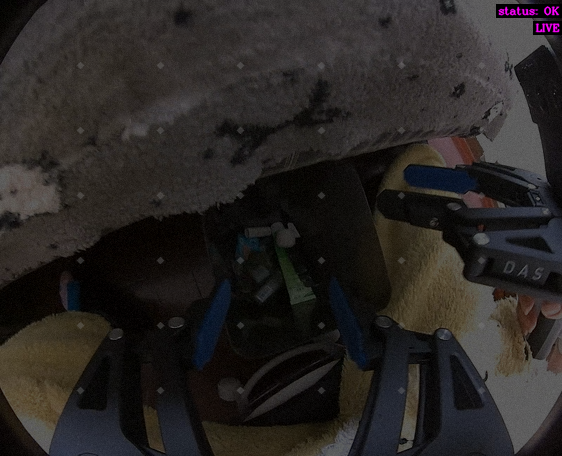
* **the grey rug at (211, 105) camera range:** 0.09 meters
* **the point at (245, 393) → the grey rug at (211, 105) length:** 0.42 meters
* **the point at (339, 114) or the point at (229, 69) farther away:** the point at (339, 114)
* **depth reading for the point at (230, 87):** 0.08 meters
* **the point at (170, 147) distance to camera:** 0.10 meters
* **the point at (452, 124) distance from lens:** 0.21 meters
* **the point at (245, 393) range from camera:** 0.30 meters
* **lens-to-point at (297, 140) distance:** 0.15 meters
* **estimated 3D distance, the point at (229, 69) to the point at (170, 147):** 0.05 meters
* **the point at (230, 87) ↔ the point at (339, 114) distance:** 0.08 meters
